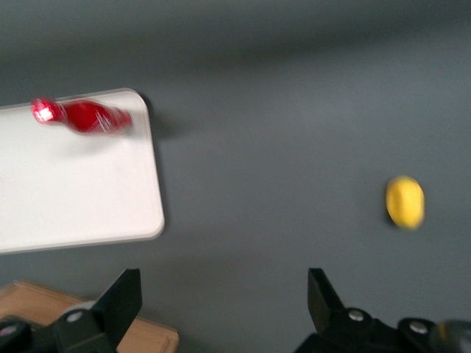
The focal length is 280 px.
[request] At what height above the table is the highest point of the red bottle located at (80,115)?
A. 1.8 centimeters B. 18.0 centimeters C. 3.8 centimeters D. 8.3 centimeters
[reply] B
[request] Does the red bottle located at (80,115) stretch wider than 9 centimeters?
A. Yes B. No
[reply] B
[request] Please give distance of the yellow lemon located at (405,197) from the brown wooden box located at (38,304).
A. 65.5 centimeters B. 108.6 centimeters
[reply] A
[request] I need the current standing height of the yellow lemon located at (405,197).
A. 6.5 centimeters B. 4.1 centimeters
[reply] B
